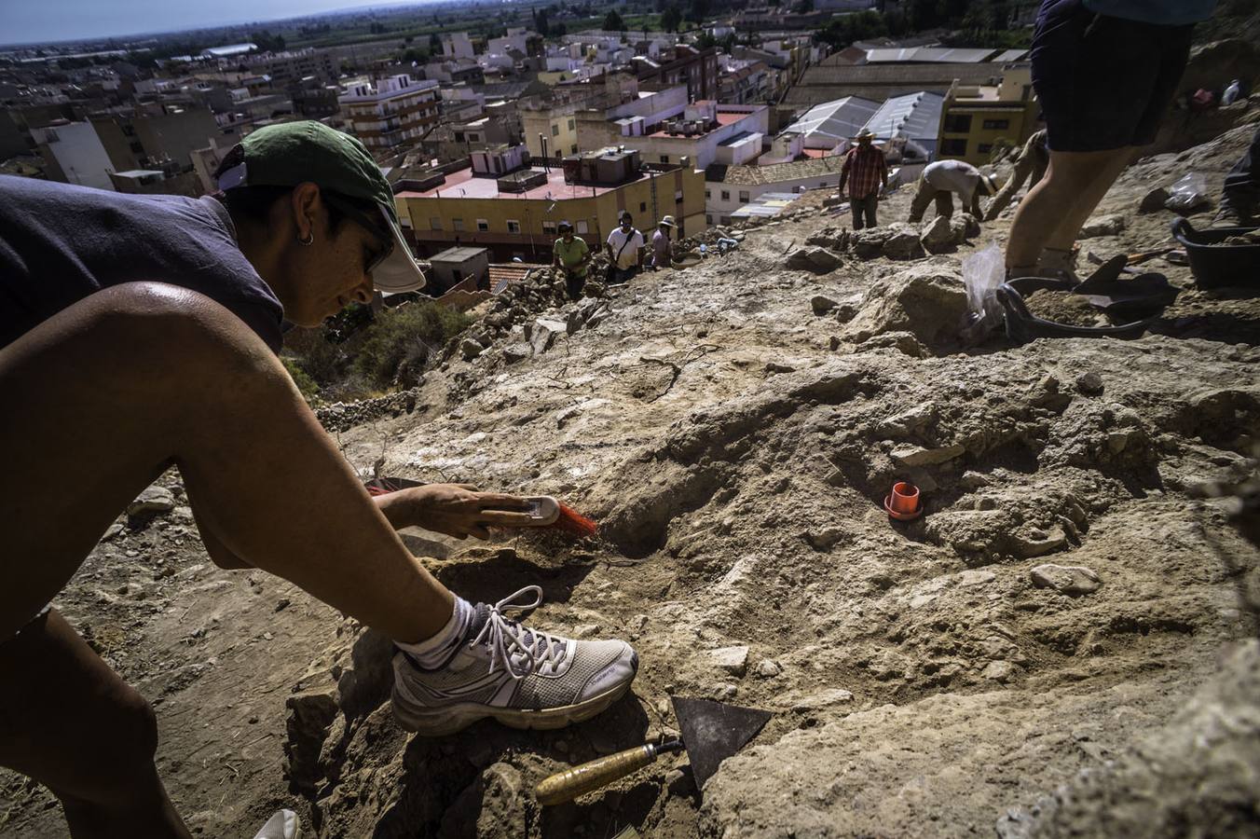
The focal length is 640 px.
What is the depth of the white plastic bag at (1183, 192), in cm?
456.6
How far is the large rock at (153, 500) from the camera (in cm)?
397.2
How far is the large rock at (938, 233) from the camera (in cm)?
550.4
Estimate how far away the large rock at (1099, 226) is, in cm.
471.9
